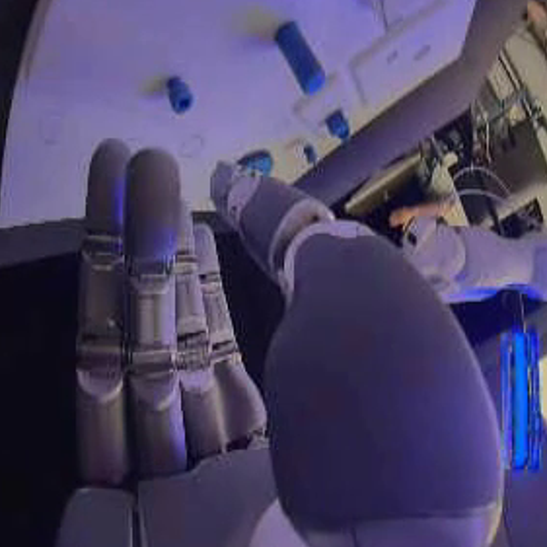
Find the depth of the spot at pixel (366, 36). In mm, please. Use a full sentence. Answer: From where the picture was taken, the spot at pixel (366, 36) is about 186 mm away.
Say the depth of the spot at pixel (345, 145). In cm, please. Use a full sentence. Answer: The distance from the camera to the spot at pixel (345, 145) is 40.9 cm.
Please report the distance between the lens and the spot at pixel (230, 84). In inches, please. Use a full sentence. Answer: Relative to the camera, the spot at pixel (230, 84) sits at a depth of 6.7 in.
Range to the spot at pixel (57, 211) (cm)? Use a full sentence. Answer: The z-distance from the camera to the spot at pixel (57, 211) is 15.9 cm.
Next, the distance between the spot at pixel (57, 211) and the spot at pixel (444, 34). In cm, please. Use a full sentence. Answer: The straight-line distance between the spot at pixel (57, 211) and the spot at pixel (444, 34) is 40.6 cm.
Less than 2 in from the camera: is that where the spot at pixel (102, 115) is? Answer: No
